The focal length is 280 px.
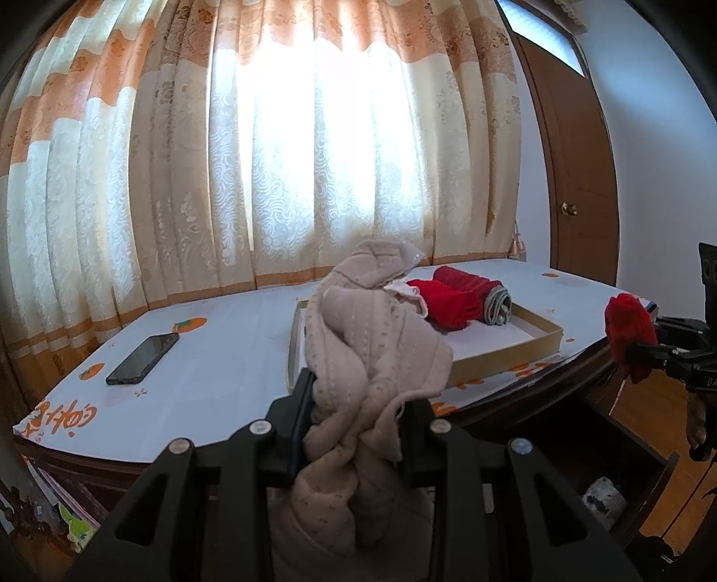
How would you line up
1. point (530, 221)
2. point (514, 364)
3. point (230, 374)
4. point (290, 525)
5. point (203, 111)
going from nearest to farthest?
point (290, 525), point (514, 364), point (230, 374), point (203, 111), point (530, 221)

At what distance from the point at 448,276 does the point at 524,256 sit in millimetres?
643

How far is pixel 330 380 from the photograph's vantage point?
3.26 inches

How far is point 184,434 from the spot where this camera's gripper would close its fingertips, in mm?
172

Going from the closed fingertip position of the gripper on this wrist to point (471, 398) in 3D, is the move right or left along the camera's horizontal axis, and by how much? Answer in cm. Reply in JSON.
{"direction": "right", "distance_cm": 10.3}

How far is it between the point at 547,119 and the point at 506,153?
0.50m

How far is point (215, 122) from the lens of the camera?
0.50 meters

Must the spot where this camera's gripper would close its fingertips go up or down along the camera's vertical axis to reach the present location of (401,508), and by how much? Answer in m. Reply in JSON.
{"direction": "down", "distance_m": 0.034}

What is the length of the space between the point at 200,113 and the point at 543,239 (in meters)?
1.26

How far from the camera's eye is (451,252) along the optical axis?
775 millimetres

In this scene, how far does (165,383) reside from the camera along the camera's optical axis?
26.7 centimetres

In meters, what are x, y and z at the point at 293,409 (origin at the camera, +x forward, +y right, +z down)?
(0.081, -0.018, 0.033)

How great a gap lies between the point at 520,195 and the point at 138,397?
1.17m

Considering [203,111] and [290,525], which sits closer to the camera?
[290,525]

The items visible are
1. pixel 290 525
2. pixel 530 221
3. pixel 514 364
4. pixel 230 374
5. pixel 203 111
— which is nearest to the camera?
pixel 290 525

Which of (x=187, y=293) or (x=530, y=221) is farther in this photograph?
(x=530, y=221)

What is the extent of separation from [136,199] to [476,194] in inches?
37.36

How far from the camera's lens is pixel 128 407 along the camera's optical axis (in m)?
0.21

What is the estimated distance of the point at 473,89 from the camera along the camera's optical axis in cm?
58.9

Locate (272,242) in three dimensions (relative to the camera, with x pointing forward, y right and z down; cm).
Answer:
(65.2, -19.5, -15.7)

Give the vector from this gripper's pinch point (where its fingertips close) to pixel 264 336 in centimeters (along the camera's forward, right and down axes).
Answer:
(26.0, -12.7, 1.2)

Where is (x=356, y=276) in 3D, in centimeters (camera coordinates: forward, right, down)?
(11.8, 0.3, -1.2)

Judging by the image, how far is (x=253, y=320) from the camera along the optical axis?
461 millimetres

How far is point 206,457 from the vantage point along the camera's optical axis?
63 mm

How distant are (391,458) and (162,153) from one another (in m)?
0.77

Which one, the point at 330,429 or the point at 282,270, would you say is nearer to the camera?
the point at 330,429

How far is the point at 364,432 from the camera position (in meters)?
0.08
